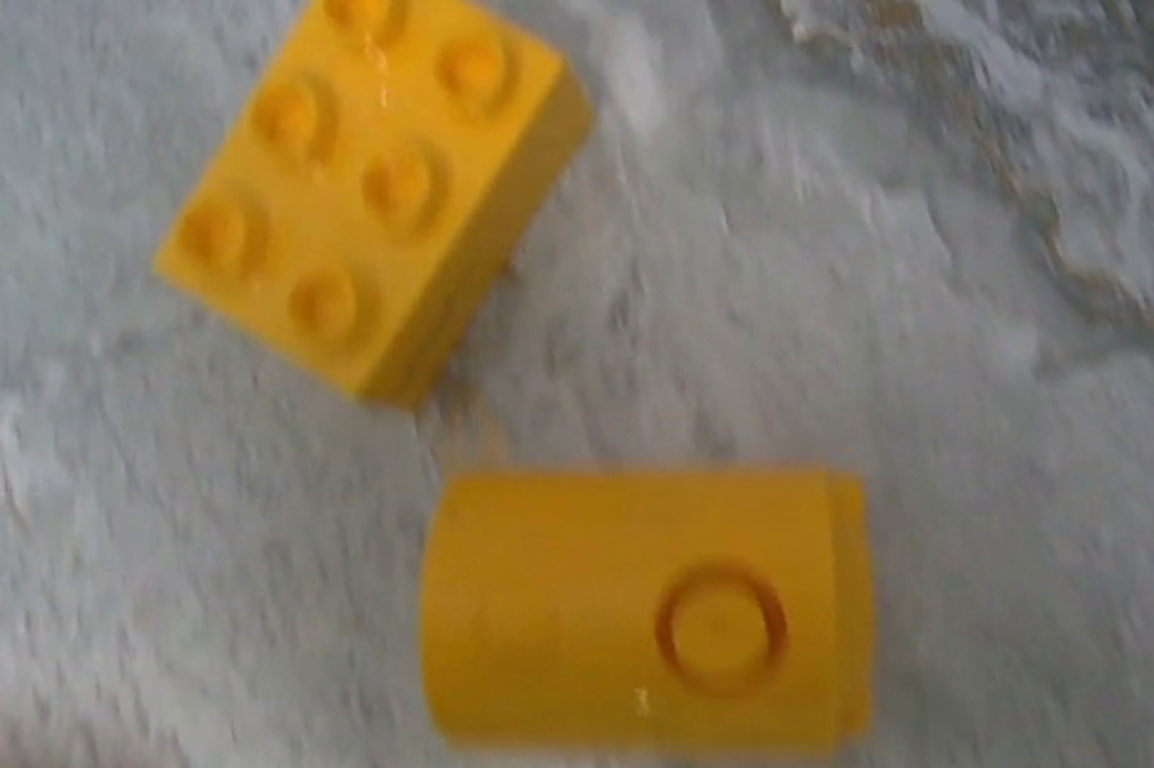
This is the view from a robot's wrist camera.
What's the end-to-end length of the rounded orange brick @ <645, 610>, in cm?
4.8 centimeters
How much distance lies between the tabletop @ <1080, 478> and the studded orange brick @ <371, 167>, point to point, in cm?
9.5 centimeters
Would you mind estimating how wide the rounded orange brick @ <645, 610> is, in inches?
1.2 inches
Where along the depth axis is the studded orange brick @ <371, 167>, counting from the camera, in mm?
112 millimeters
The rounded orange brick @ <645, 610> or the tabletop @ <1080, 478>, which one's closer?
the rounded orange brick
